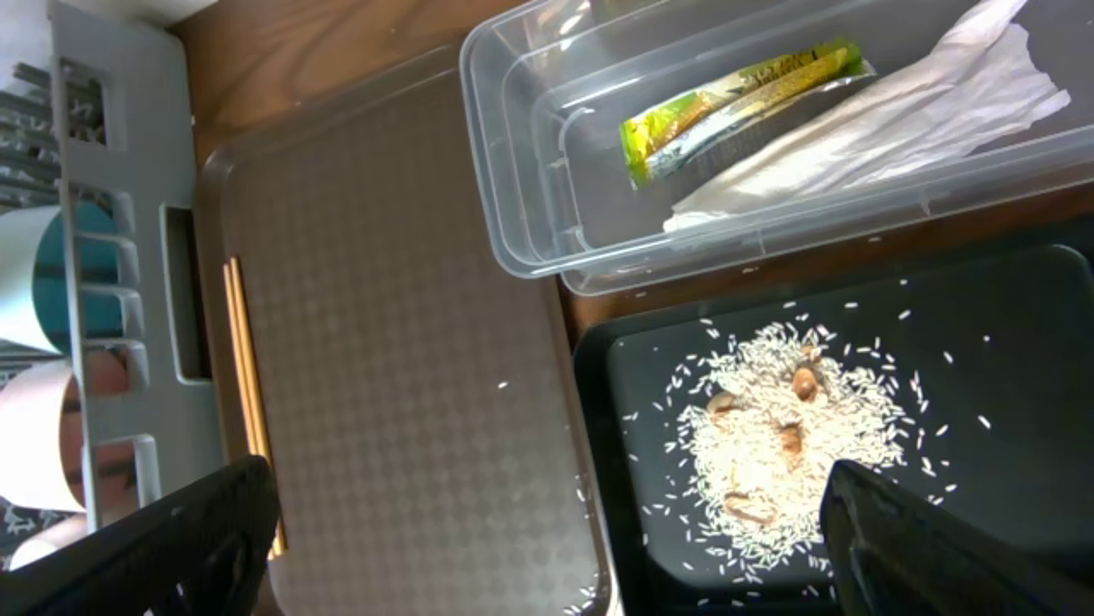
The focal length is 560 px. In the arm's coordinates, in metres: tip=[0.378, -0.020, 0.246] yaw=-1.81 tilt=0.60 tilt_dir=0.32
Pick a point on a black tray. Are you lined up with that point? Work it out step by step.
Black tray: at (1004, 290)
Going straight down, the gripper lands at: (688, 391)
Error right in the image ≈ 0.157 m
Error up in the image ≈ 0.056 m
Image right, in the arm's axes = (cos(yaw), sin(yaw)) = (cos(-1.81), sin(-1.81)) = (-0.237, -0.972)
Image up, in the arm's axes = (-sin(yaw), cos(yaw)) = (0.972, -0.237)
Move = error right × image right + error up × image up = 0.157 × (-0.237, -0.972) + 0.056 × (0.972, -0.237) = (0.017, -0.166) m
New position = tip + move = (0.378, -0.020) + (0.017, -0.166) = (0.395, -0.186) m
Length of the move = √(0.017² + (-0.166)²) = 0.167 m
Lined up (within 0.02 m)? 0.167 ≥ 0.02, so no
